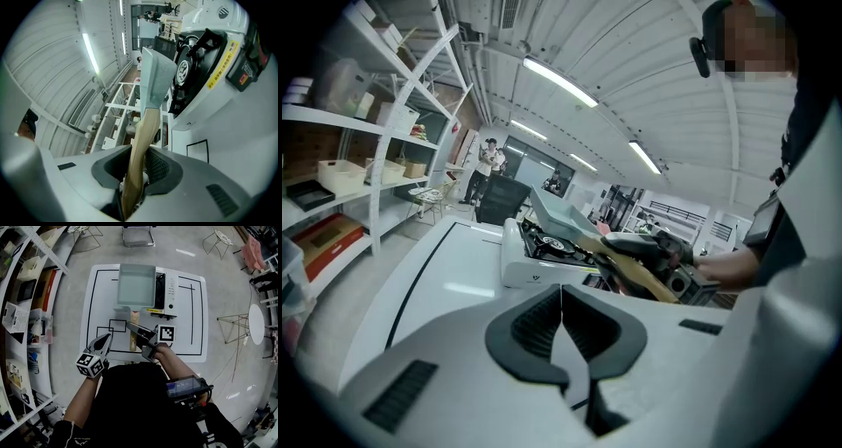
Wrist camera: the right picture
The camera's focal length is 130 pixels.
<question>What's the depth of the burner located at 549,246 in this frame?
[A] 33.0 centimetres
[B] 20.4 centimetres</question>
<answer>[A]</answer>
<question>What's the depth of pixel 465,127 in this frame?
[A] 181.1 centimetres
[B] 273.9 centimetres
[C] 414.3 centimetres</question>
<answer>[B]</answer>
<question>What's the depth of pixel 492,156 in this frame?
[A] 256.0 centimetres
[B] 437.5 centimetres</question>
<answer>[A]</answer>
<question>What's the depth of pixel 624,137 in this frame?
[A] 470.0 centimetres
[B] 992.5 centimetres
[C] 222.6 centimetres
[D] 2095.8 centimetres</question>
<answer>[C]</answer>
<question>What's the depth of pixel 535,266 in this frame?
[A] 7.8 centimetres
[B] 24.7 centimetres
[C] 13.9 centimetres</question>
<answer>[B]</answer>
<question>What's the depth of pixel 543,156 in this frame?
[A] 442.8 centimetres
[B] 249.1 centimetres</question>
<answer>[A]</answer>
